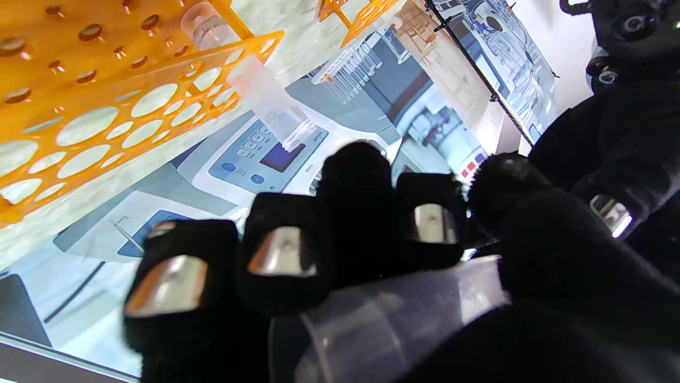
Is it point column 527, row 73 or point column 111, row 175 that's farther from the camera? My answer is point column 527, row 73.
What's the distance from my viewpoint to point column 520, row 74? It's 189 cm away.
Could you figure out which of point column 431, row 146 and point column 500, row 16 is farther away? Looks like point column 500, row 16.
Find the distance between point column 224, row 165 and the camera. Somewhere near 68 cm.
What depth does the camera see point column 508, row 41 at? I'd estimate 198 cm.
